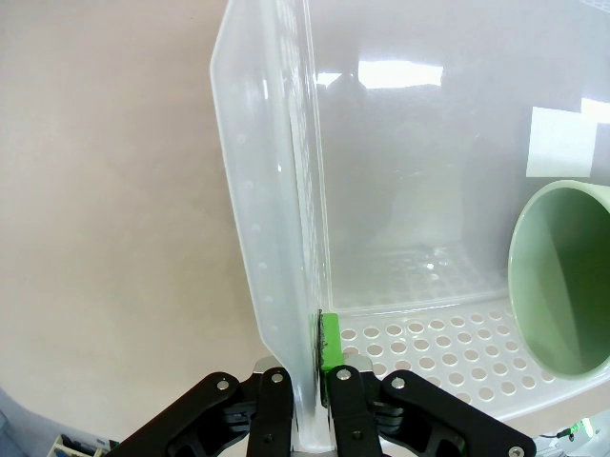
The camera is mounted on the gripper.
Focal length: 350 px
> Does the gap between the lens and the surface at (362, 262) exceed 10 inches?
no
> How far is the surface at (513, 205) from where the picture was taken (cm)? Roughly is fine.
roughly 19 centimeters
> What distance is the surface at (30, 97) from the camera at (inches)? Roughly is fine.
roughly 6 inches
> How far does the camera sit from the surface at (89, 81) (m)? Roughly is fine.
roughly 0.14 meters
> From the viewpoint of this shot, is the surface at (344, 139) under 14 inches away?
yes
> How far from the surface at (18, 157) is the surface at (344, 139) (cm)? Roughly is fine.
roughly 20 centimeters
